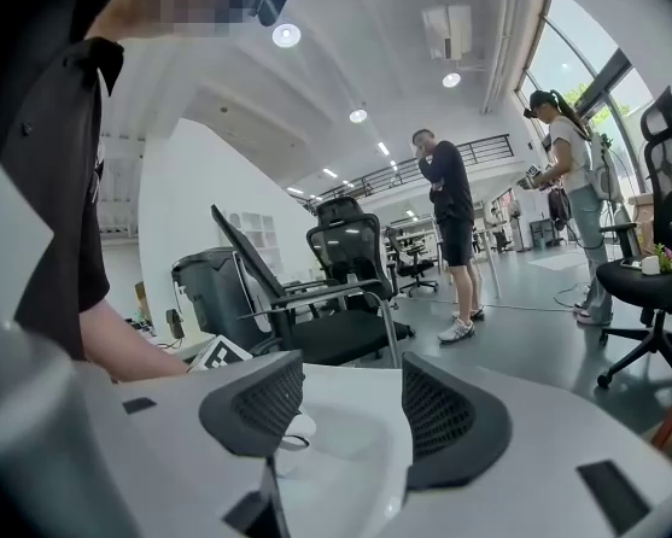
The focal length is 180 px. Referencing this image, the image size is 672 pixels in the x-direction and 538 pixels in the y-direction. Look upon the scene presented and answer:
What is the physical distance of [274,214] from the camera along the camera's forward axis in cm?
355.8

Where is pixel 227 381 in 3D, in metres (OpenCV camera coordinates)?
(-0.038, 0.038, 0.053)

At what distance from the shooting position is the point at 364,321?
80.4 cm

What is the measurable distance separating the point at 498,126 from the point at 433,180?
613.3cm

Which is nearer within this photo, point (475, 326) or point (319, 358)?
point (319, 358)

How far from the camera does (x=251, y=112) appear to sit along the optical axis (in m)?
4.24

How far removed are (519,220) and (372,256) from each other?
5508mm

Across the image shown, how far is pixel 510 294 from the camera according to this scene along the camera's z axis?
4.816 feet

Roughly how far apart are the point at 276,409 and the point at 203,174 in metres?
3.37

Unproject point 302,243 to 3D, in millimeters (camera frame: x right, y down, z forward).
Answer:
(-774, -590, 4134)

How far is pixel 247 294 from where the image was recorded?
4.857ft

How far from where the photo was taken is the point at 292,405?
0.257 feet

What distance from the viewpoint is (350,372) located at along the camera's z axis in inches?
15.02

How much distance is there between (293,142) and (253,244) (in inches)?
198.10

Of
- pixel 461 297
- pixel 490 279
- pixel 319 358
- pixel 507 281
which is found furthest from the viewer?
pixel 490 279

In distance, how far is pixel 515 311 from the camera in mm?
1128

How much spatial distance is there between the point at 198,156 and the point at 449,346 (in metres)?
3.90

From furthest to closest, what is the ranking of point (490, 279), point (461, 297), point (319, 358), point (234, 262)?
point (490, 279)
point (234, 262)
point (461, 297)
point (319, 358)

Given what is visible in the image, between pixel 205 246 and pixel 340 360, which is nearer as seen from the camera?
pixel 340 360

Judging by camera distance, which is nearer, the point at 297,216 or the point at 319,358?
the point at 319,358

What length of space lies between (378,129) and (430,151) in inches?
210.70

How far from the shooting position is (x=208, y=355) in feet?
0.74

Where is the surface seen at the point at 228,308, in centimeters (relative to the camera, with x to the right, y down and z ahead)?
(-84.0, 30.5, 132.4)
